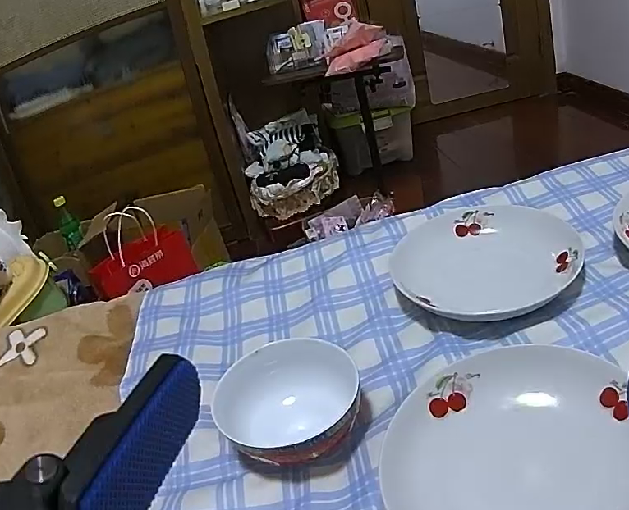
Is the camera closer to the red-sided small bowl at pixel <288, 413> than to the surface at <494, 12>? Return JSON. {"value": true}
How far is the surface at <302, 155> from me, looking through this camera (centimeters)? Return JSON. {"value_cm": 151}
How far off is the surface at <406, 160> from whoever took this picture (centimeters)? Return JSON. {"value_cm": 185}
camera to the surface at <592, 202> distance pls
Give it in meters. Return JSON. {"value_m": 0.51}
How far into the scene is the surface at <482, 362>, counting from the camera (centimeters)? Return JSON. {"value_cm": 36}
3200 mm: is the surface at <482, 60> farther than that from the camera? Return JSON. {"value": false}
